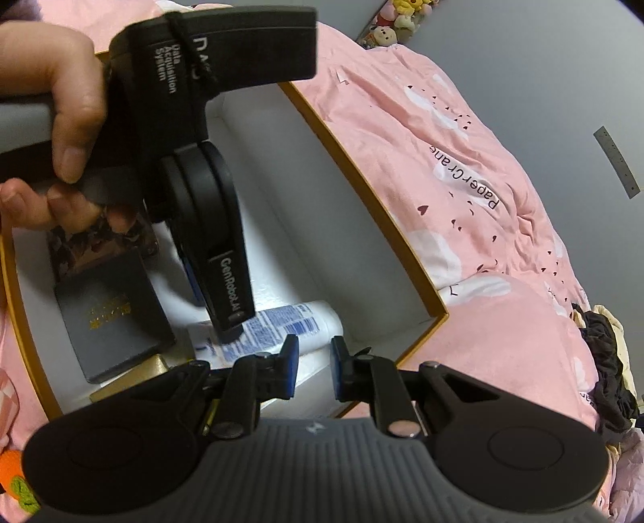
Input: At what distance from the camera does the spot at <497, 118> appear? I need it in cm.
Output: It's about 135.4 cm away.
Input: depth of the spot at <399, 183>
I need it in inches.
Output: The camera is 12.7 in from the spot at <399, 183>.
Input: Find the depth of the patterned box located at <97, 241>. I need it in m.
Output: The camera is 0.190 m from the patterned box located at <97, 241>.
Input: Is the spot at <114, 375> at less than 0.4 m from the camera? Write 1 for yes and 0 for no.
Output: 1
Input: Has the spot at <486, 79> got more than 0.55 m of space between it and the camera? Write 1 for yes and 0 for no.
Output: 1
